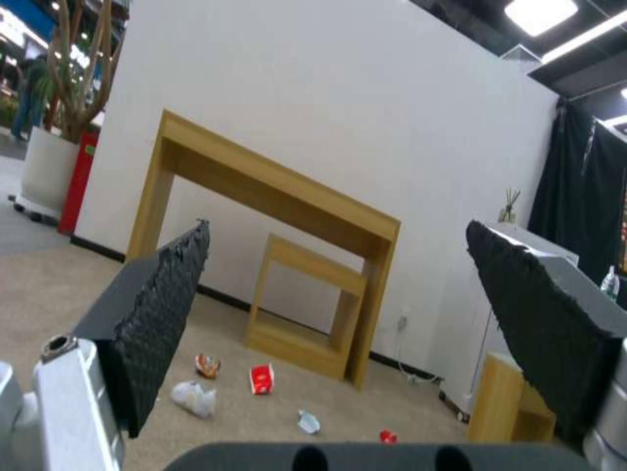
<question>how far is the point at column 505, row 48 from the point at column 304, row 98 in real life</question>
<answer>Looks like 4.01 m.</answer>
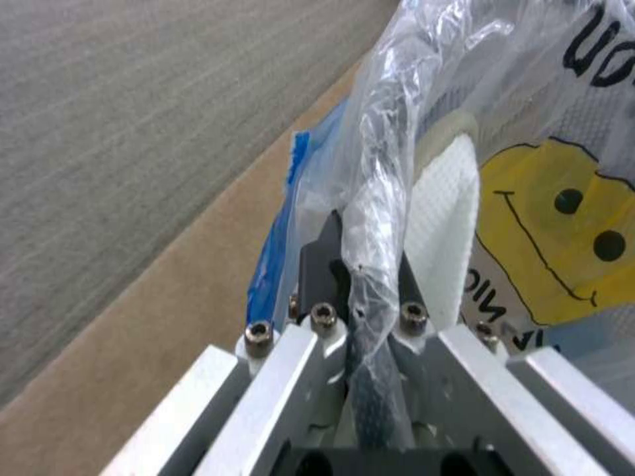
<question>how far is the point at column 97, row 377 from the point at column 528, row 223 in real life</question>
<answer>Looks like 0.49 m.</answer>
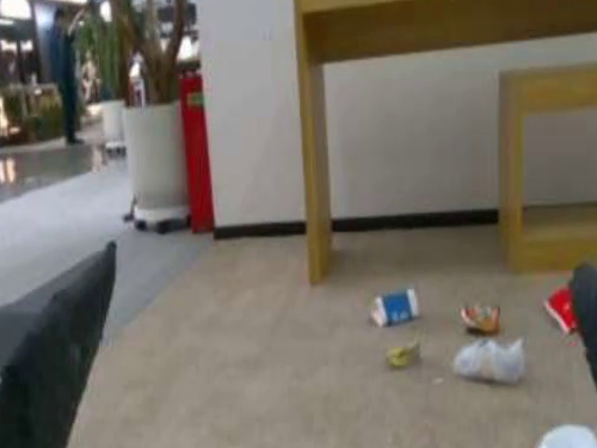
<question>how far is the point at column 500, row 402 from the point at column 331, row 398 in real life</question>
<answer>Looks like 0.32 m.</answer>
